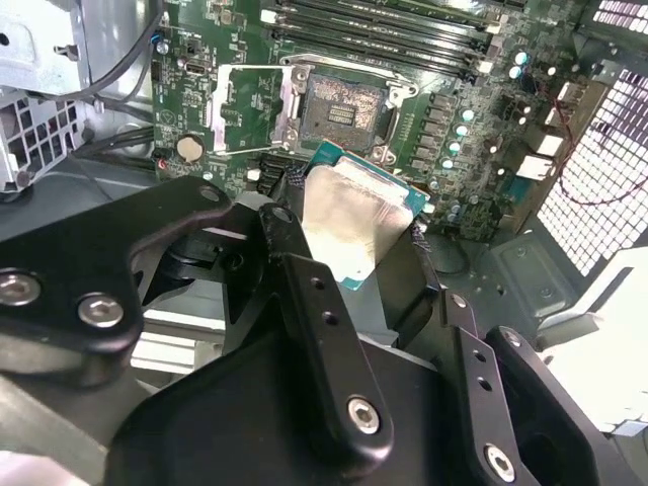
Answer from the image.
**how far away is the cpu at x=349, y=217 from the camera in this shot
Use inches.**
5.8

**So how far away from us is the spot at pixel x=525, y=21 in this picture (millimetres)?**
267

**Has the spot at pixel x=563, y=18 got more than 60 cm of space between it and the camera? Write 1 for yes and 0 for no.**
0

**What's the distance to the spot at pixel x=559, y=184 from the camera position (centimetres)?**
29.1

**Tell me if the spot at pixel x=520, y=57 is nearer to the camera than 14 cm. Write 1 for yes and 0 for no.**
0

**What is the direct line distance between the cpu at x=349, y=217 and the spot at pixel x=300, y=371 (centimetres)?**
8.3

